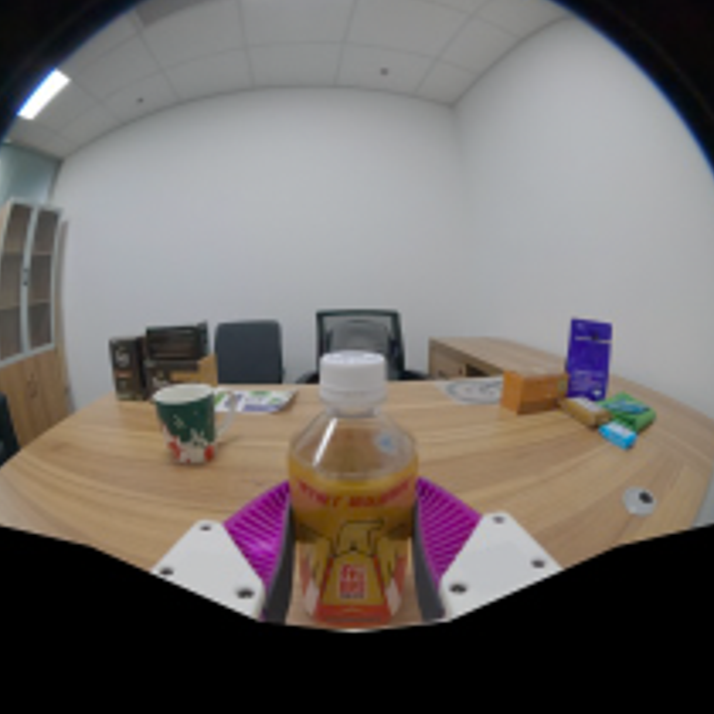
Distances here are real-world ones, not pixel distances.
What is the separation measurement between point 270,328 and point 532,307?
1354mm

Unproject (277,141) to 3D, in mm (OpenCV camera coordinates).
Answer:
(-518, -1414, 1500)

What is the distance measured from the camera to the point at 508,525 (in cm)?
8.4

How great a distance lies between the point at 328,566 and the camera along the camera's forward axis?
0.104 meters

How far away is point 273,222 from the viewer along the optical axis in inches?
63.44

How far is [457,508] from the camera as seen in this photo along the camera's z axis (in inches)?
4.12

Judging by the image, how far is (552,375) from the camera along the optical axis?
1.680ft

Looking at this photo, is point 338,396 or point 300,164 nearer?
point 338,396

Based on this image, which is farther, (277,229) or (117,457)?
(277,229)

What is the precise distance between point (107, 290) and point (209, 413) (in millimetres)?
1963

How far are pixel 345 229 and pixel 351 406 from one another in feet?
5.830

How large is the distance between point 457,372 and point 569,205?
0.947 m

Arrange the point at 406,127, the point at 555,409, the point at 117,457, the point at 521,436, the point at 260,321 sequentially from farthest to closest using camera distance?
the point at 406,127 > the point at 260,321 > the point at 555,409 > the point at 521,436 > the point at 117,457

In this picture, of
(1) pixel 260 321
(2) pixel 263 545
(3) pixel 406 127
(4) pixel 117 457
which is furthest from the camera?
(3) pixel 406 127

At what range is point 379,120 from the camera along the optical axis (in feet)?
5.188

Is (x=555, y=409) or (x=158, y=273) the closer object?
(x=555, y=409)

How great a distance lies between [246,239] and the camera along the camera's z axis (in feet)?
5.249

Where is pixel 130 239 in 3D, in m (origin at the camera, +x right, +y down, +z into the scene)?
(-1.514, -0.797, 1.424)

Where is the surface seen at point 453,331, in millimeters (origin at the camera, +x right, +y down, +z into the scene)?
(654, -174, 1931)

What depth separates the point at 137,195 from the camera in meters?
1.366

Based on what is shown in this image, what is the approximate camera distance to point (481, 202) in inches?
63.56

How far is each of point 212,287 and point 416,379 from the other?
1288 mm

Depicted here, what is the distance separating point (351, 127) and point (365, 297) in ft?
4.016
